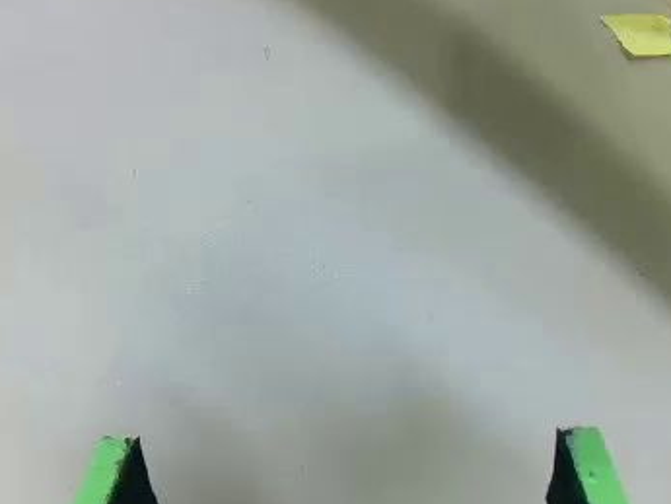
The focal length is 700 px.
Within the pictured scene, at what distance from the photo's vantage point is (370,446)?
0.239 m

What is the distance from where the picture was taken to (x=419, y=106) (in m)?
0.253

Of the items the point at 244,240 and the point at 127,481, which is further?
the point at 244,240

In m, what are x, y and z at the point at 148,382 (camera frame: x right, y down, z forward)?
(-0.064, 0.045, 0.232)

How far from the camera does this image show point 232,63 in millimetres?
247

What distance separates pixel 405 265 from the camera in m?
0.247

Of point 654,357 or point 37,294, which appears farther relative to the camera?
point 654,357

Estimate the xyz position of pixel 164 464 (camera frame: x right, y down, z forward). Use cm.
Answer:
(-5.9, 7.3, 23.0)

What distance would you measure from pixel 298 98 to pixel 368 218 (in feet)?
0.165

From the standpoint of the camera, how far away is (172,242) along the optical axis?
0.238 meters

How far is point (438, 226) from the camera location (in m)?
0.249

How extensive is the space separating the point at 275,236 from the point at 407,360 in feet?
0.208

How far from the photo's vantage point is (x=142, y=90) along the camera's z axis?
0.242 metres

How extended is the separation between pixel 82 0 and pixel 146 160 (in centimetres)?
7.0

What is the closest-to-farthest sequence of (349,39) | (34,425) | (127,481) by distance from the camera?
(127,481)
(34,425)
(349,39)

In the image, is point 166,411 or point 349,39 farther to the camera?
point 349,39

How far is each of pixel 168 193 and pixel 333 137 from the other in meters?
0.062

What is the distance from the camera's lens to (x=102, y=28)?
243 mm

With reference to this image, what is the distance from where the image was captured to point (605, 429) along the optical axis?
0.249 meters

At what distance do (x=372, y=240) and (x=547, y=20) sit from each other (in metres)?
0.116

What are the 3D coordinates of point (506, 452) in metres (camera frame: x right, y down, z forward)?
(0.063, 0.073, 0.244)

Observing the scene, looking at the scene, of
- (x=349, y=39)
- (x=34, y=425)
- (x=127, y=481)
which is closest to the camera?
(x=127, y=481)

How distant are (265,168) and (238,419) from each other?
8.8 centimetres
